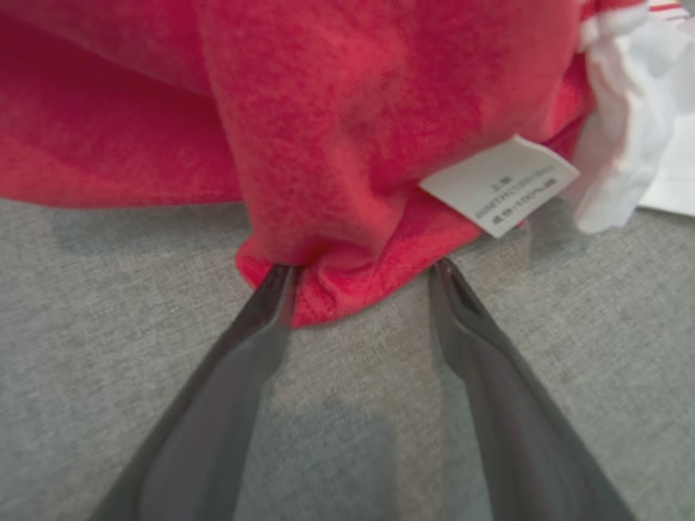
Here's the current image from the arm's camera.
Question: Let me know the depth of the white care label at (502, 185).
Answer: 8.4 cm

Question: Let me know the depth of the point at (374, 496).
Answer: 8.2 cm

Question: Let me know the depth of the red cloth at (338, 289).
Answer: 9.2 cm

Question: Let me know the depth of the point at (539, 155).
Answer: 7.6 cm

